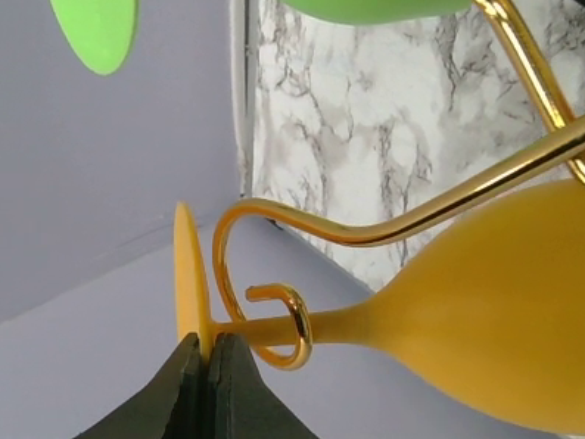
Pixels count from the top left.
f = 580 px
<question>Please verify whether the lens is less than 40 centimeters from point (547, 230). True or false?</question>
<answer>True</answer>
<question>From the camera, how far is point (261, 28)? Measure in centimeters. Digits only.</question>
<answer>55.5</answer>
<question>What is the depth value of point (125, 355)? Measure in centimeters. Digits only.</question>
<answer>53.7</answer>
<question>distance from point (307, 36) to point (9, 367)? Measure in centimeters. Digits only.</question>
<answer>40.7</answer>
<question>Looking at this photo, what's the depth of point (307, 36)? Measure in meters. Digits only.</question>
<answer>0.513</answer>
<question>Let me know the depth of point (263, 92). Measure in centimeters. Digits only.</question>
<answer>58.8</answer>
